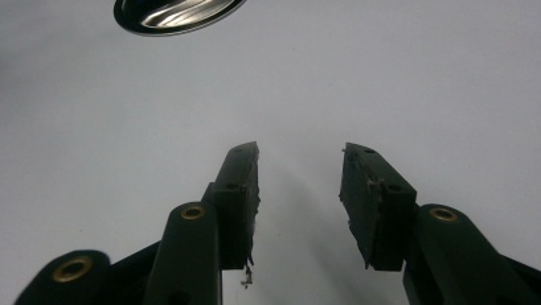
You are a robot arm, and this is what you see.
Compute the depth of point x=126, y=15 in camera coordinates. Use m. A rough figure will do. 0.29
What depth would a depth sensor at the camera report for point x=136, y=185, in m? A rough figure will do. 0.18
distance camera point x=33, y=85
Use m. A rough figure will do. 0.25
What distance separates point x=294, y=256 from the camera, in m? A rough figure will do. 0.14
